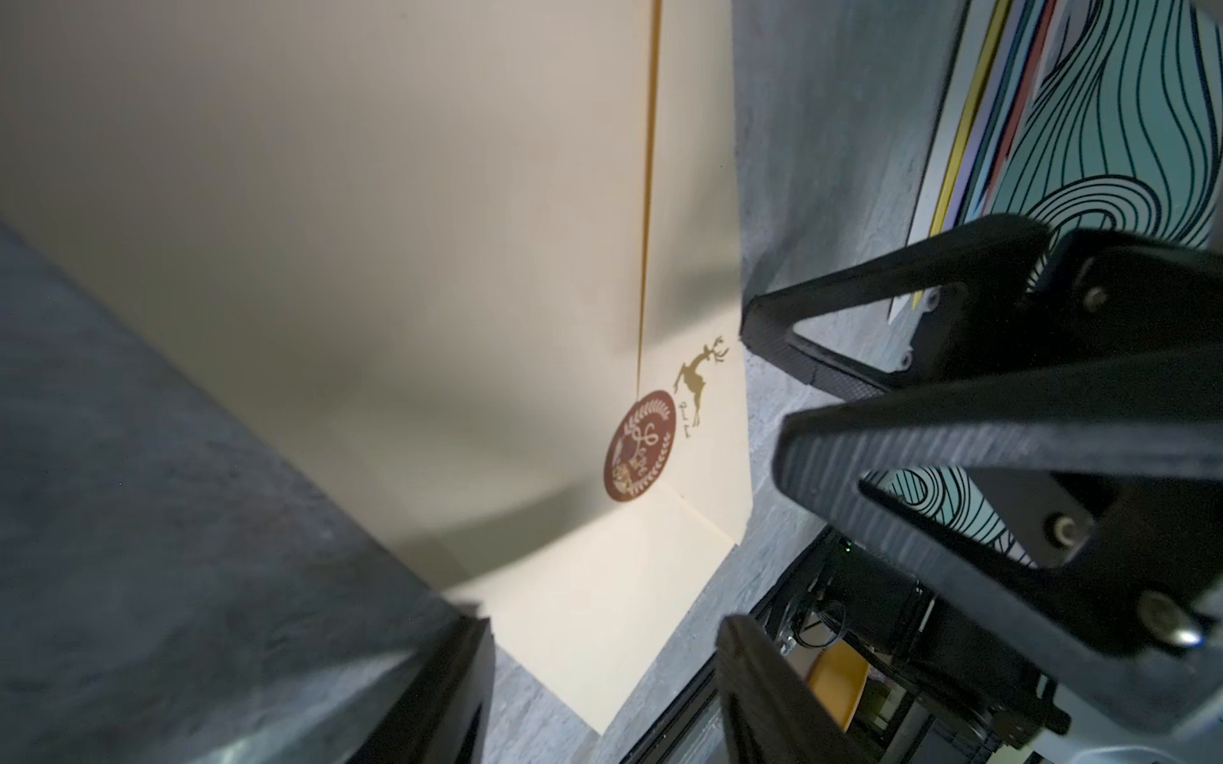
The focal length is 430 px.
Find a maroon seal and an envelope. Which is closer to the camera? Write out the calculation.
Maroon seal: pixel (643, 438), depth ≈ 12.1 cm
Envelope: pixel (405, 213), depth ≈ 6.0 cm
Depths: 6.0 < 12.1
Answer: envelope
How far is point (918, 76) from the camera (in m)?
0.173
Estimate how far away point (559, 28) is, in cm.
6.5
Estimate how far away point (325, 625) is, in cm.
7.3
